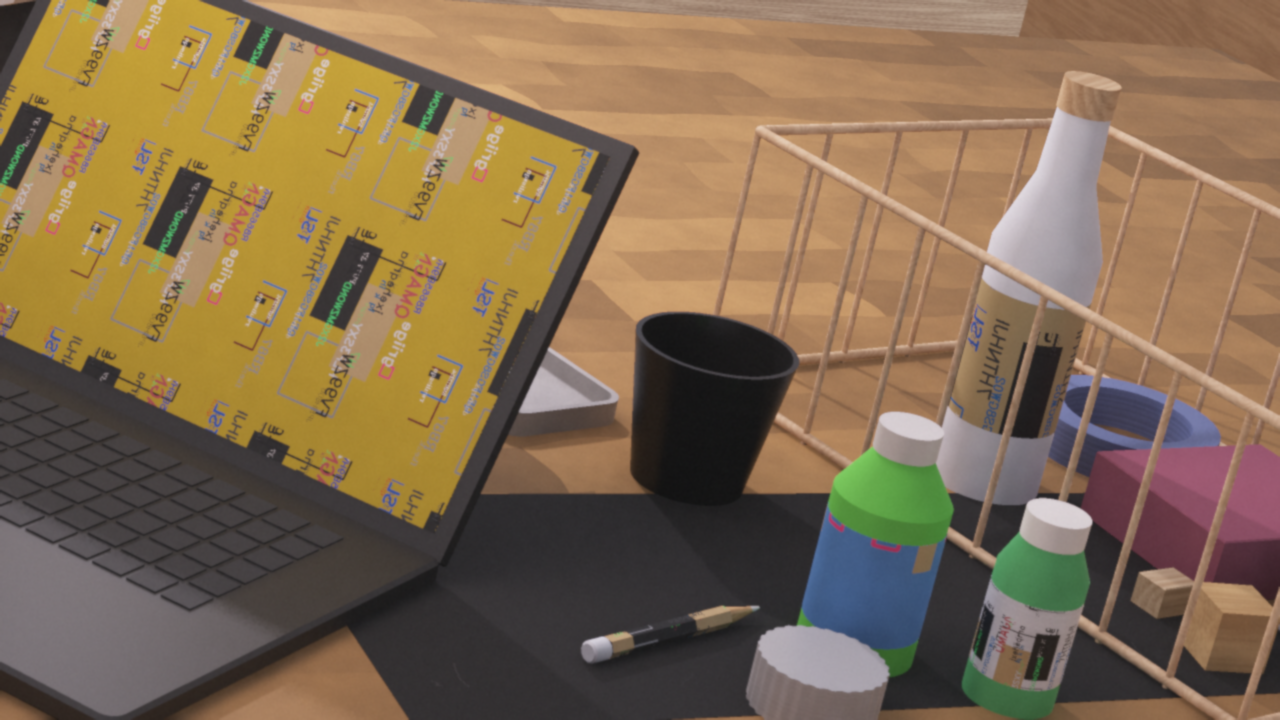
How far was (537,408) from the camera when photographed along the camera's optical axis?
1.497m

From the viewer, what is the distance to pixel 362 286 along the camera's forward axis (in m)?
1.333

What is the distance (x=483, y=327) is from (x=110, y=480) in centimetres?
18.4

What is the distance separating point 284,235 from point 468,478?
0.161 metres

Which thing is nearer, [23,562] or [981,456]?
[23,562]

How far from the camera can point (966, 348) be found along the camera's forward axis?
150.5 centimetres

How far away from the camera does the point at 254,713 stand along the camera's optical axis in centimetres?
114.6

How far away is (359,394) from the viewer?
1319 millimetres

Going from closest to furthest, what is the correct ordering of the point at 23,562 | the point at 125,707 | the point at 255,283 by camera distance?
the point at 125,707 < the point at 23,562 < the point at 255,283

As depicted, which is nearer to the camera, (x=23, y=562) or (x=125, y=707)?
(x=125, y=707)

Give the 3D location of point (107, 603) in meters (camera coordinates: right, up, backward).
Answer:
(-0.223, -0.102, -1.181)

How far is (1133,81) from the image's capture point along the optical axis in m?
2.472

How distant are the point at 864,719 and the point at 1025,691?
0.298 feet

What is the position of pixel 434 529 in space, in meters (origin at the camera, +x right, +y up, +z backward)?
(-0.094, -0.078, -1.288)

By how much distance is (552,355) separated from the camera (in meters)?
1.547

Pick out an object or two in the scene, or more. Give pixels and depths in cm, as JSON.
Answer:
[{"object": "cap", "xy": [815, 676], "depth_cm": 122.4}, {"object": "cup", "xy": [701, 410], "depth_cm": 140.1}]

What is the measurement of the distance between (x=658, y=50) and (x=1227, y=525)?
901mm

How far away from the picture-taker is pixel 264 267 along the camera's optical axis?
1.354 meters
